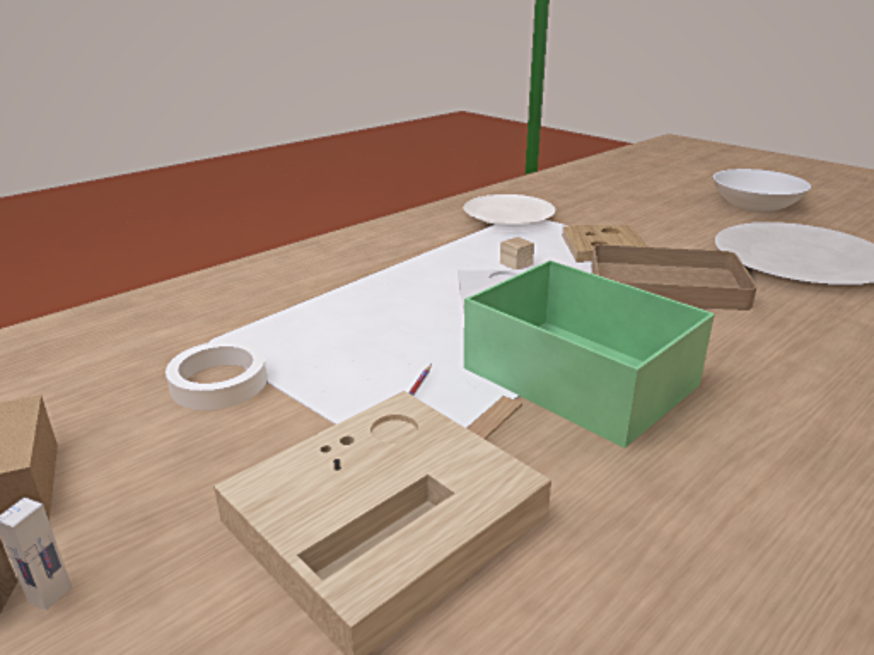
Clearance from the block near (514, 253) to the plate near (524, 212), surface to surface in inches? 4.7 in
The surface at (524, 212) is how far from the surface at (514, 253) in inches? 10.1 in
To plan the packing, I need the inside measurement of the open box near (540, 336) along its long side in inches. 7.7 in
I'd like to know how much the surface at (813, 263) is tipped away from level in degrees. 0°
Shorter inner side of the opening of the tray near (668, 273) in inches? 5.0 in
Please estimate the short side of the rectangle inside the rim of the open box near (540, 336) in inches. 5.6 in
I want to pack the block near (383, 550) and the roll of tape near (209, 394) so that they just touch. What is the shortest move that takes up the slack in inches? 5.5 in
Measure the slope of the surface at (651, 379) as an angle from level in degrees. 90°
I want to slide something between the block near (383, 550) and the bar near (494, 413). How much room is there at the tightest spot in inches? 0.4 in
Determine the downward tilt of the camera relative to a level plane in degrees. 28°
